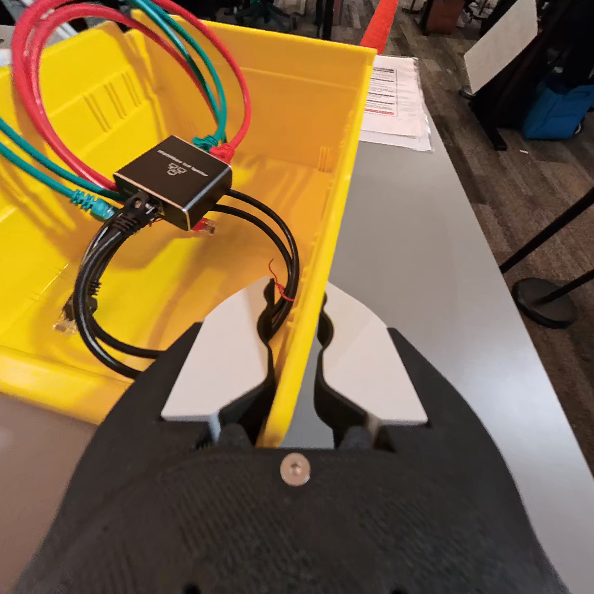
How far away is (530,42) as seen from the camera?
57.59 inches

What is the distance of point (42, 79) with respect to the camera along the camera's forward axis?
0.158 meters

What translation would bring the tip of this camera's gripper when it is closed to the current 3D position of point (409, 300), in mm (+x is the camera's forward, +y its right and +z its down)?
(59, 93, 10)

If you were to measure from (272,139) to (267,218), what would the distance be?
9.6 cm

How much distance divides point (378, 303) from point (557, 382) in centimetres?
119.1

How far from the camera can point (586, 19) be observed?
136.7 cm

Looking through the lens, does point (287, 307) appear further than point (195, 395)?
Yes

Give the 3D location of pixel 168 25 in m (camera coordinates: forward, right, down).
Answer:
(0.185, -0.095, -0.201)

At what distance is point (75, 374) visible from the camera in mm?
116

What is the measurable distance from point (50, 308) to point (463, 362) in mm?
300

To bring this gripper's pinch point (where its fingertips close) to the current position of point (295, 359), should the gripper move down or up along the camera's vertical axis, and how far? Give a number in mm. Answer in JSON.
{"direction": "down", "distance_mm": 28}

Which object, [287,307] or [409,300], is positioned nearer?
[287,307]

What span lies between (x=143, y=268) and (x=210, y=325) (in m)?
0.147

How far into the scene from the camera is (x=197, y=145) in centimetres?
18.6

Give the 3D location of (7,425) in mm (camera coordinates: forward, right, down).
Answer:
(144, -167, 74)

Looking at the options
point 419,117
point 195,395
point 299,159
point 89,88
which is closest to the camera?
point 195,395

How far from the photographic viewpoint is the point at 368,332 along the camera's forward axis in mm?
93

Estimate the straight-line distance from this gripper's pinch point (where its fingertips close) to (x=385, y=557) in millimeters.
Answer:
117

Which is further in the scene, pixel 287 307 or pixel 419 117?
pixel 419 117

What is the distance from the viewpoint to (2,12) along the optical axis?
142.3cm

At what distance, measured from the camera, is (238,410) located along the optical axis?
6.7 centimetres

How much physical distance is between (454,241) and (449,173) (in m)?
0.114

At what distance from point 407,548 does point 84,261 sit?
167 mm

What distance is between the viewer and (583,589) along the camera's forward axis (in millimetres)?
123

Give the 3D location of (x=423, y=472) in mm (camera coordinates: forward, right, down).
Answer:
(51, 26, 36)

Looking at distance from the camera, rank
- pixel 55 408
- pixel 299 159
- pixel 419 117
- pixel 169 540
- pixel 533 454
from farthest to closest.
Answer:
1. pixel 419 117
2. pixel 299 159
3. pixel 533 454
4. pixel 55 408
5. pixel 169 540

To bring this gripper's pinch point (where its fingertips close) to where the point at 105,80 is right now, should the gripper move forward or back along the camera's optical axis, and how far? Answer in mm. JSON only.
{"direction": "forward", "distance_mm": 47}
